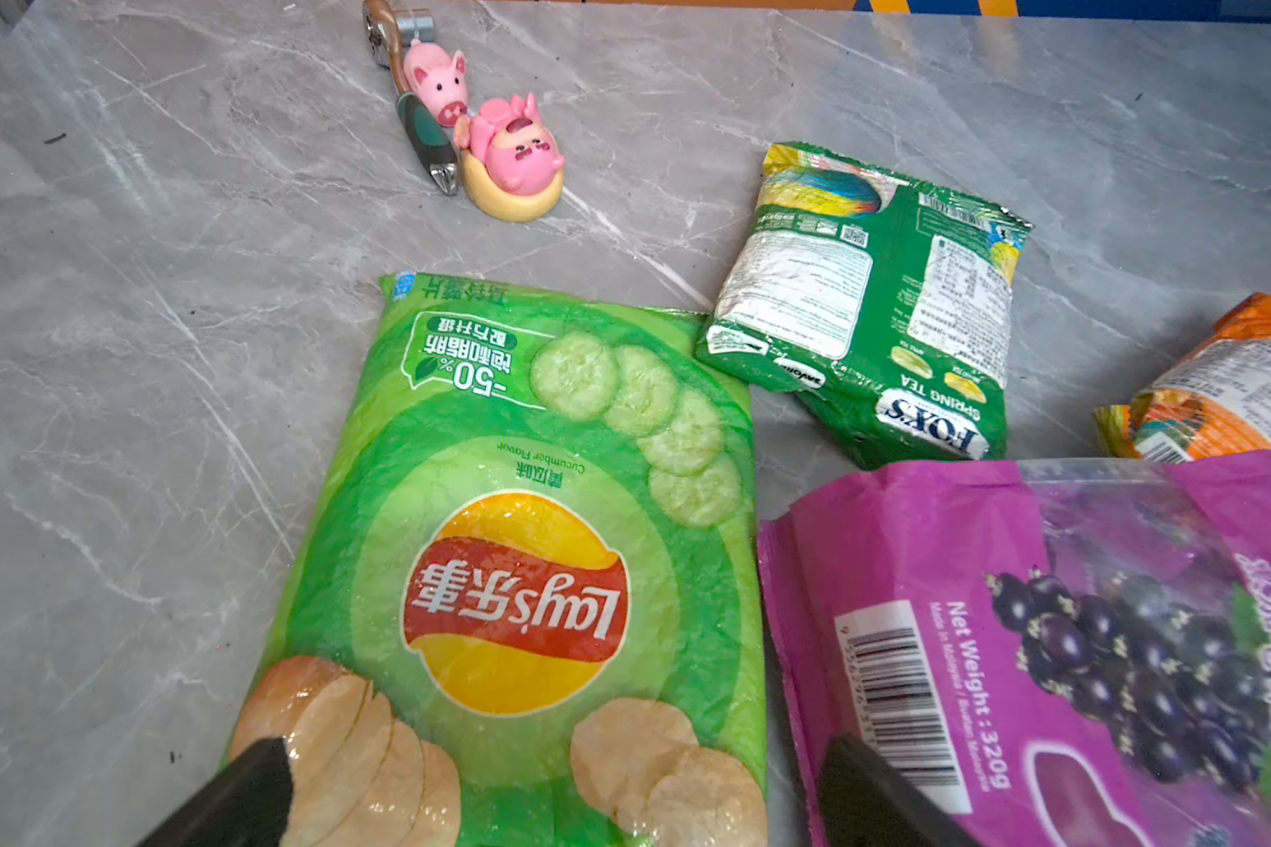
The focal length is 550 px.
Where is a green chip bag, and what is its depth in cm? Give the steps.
Position in the image: (508, 691)
Opposite edges: (284, 600), (761, 624)
Span in the image = sqrt((761 - 284)^2 + (624 - 600)^2) = 478 px
Physical span: about 16.4 cm
Depth = focal length * physical span / span in the image = 550 * 16.4 / 478 = 18.9 cm
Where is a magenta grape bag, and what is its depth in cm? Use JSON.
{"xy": [1111, 618], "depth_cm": 15.3}
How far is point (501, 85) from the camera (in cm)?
35.1
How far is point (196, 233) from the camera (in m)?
0.290
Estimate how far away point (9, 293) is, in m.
0.270
